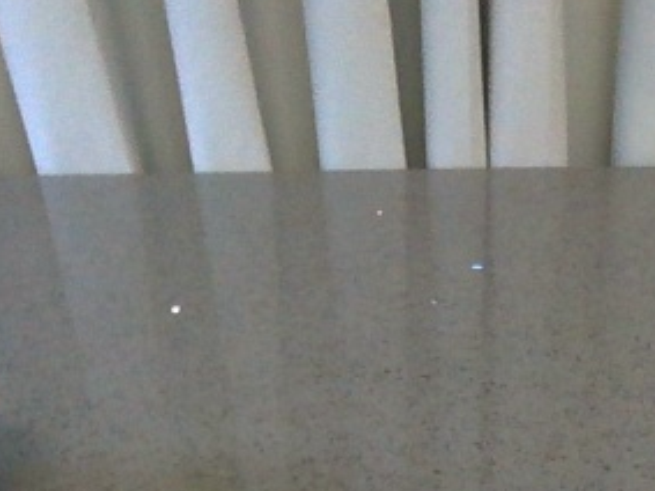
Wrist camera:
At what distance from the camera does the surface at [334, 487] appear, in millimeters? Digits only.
372
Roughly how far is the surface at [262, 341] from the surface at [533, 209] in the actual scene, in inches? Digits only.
9.7
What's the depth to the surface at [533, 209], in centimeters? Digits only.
64.5
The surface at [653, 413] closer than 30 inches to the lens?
yes
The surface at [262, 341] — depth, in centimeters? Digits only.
49.4
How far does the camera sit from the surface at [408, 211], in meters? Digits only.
0.655
